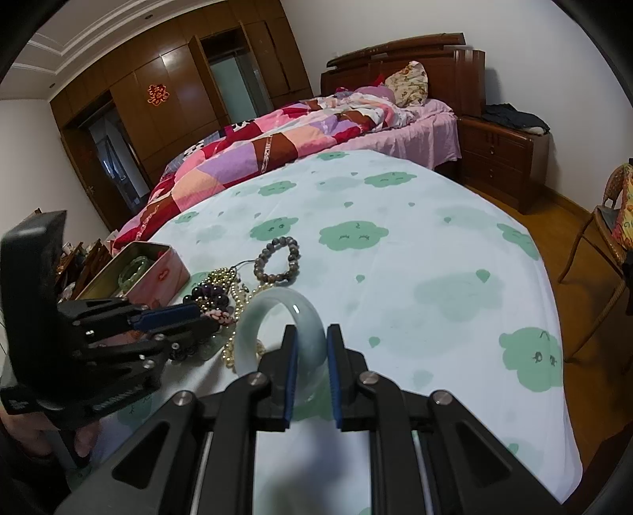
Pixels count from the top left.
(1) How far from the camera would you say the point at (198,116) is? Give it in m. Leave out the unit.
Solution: 2.503
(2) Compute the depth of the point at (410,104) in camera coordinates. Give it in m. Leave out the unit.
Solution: 1.177
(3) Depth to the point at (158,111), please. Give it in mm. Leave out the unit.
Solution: 2181
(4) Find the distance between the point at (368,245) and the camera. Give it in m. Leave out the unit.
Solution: 0.219
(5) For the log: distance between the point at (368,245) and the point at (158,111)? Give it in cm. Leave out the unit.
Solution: 347.0
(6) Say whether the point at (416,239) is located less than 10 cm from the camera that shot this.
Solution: No
